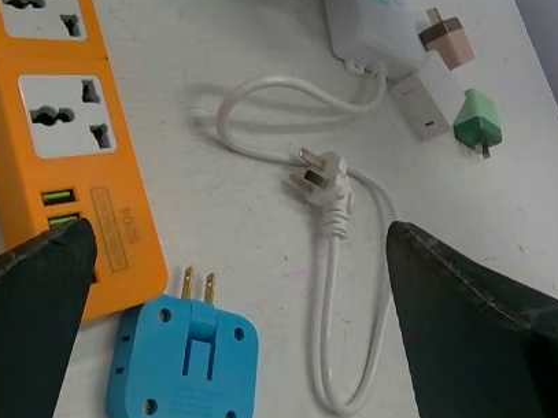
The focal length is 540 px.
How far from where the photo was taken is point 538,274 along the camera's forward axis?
1.738 feet

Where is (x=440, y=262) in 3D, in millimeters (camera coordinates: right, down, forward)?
(33, 11, 111)

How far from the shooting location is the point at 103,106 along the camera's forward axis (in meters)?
0.216

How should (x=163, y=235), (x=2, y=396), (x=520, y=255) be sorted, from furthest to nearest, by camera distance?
1. (x=520, y=255)
2. (x=163, y=235)
3. (x=2, y=396)

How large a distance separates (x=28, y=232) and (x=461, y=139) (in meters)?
0.406

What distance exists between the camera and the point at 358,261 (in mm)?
351

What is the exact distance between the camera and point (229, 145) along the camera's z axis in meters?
0.295

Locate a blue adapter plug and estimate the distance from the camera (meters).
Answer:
(183,370), 0.230 meters

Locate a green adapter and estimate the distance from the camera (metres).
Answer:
(477,119), 0.481 metres

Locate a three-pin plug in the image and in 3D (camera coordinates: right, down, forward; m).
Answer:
(322, 177), at (0.025, -0.019, 0.314)

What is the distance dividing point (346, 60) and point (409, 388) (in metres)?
0.232

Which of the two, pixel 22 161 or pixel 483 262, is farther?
pixel 483 262

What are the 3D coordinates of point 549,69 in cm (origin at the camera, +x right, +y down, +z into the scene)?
(38.8, -20.1, 77.2)

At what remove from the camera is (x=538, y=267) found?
534mm

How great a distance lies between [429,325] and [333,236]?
0.678 ft

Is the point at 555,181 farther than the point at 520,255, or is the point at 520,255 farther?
the point at 555,181

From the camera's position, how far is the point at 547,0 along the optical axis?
763 millimetres

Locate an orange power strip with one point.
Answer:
(55, 113)

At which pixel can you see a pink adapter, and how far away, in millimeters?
[446,41], 491 millimeters

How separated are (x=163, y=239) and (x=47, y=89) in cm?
8.8

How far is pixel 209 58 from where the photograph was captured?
1.012 ft

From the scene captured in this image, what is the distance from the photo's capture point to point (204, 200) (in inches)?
10.97
